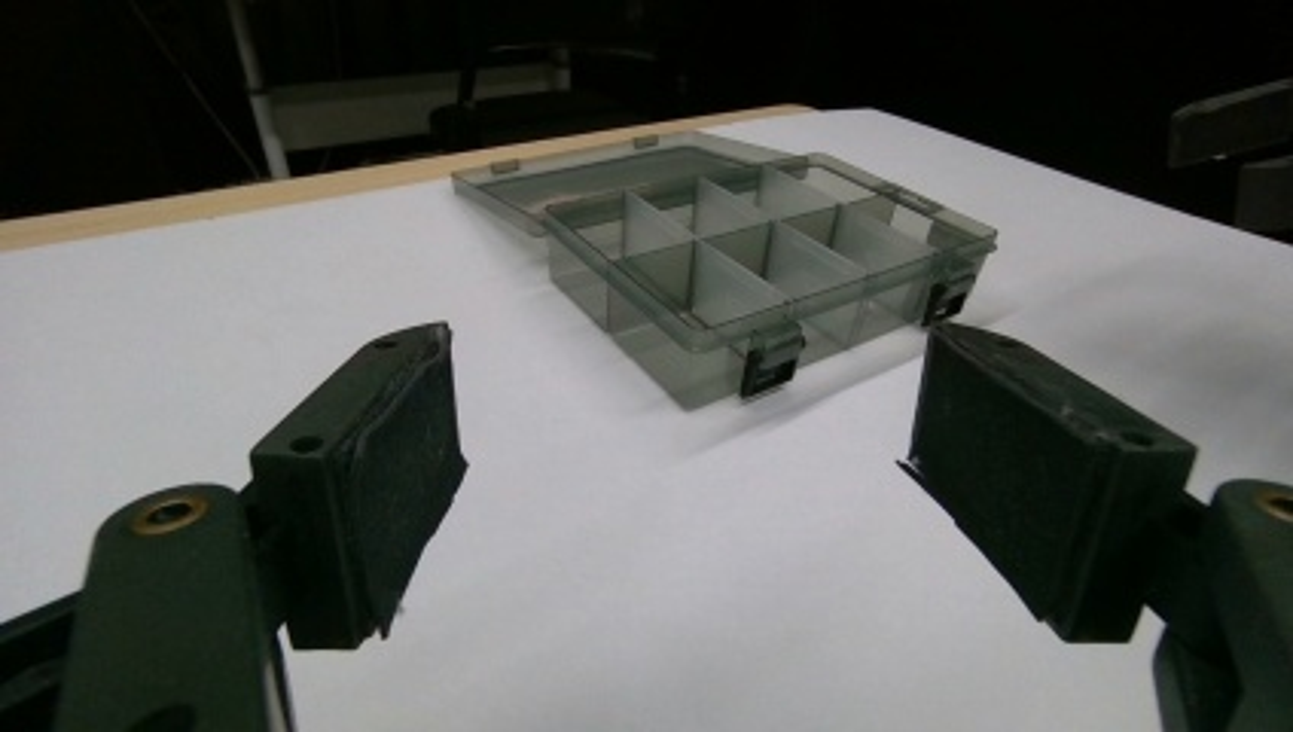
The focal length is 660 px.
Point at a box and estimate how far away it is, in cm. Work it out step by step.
Pixel: (779, 260)
Endpoints: (566, 290), (975, 219)
Apparent size = sqrt((975 - 566)^2 + (290 - 219)^2) = 415 px
Physical size: about 21.9 cm
Distance = focal length * physical size / apparent size = 660 * 21.9 / 415 = 34.8 cm
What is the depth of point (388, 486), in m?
0.079
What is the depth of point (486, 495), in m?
0.231
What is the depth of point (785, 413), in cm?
27.7
